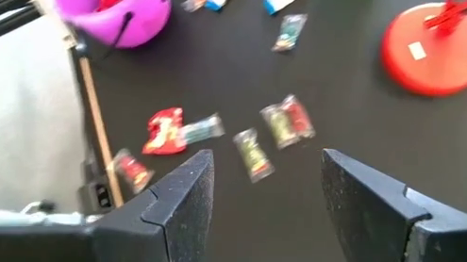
Q: Work out how far the gripper fingertips are from the packet located at (260, 169). Round it. Answer in a sentence.
A: That's about 0.37 m.
